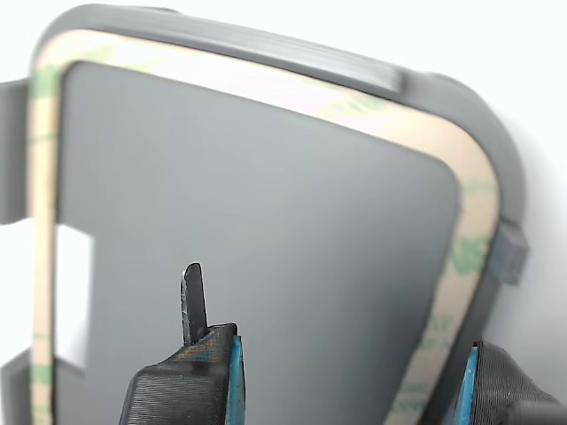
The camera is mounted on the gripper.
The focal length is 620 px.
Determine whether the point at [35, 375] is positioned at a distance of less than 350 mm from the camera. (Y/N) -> Y
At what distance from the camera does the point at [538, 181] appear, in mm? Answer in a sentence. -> That's 218 mm.
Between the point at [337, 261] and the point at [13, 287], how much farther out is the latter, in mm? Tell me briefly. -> 92 mm behind.
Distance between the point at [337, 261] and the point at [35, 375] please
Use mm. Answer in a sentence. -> The distance is about 146 mm.
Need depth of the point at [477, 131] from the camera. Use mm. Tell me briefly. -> 170 mm or so.
